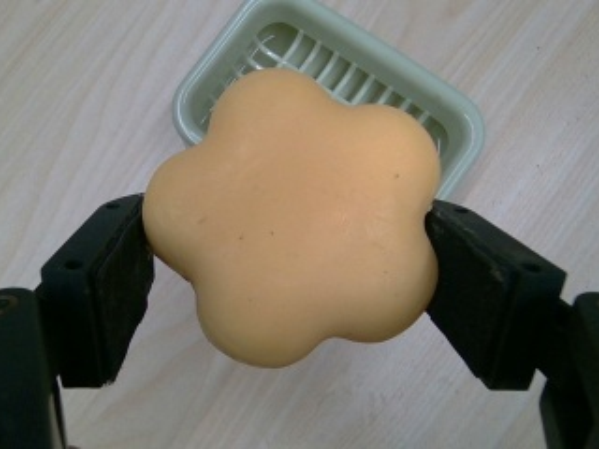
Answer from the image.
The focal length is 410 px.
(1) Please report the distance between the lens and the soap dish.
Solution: 19.4 centimetres, roughly.
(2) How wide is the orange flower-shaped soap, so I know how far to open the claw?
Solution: The orange flower-shaped soap: about 5.7 centimetres.
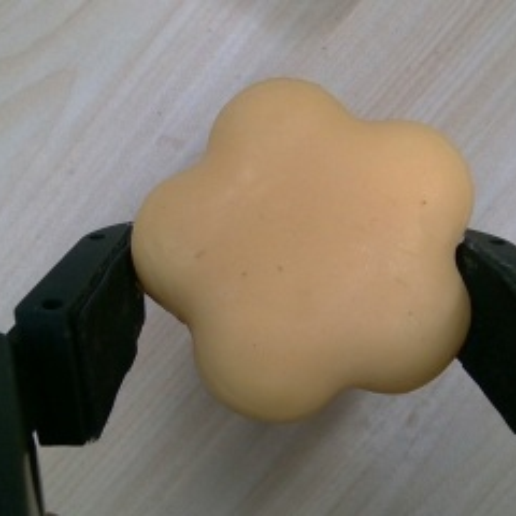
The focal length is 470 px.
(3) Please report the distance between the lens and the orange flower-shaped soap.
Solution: 8.1 centimetres, roughly.
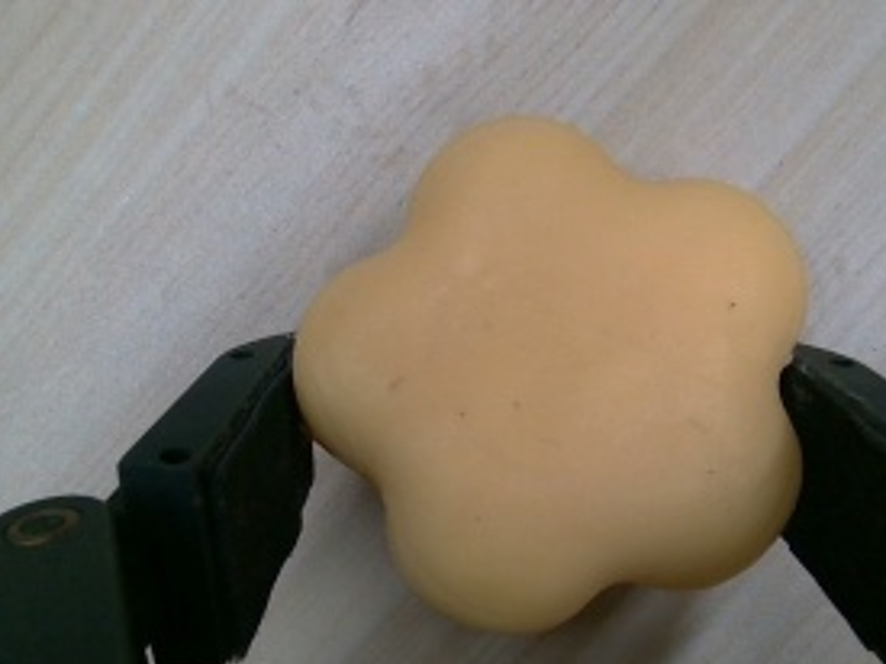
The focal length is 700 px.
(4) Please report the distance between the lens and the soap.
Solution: 8.0 centimetres, roughly.
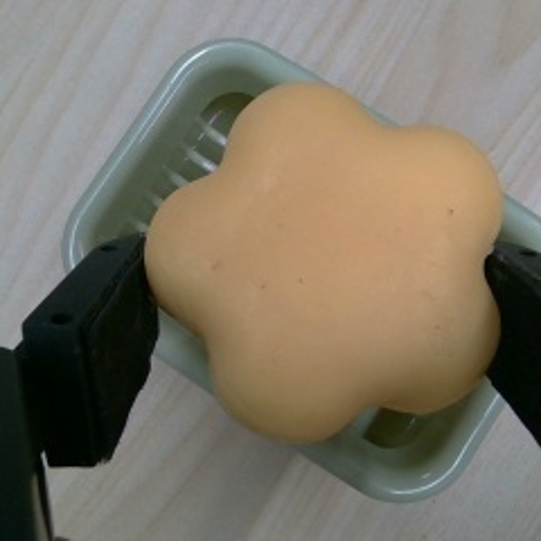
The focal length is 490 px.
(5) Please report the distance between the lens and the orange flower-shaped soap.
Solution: 8.1 centimetres, roughly.
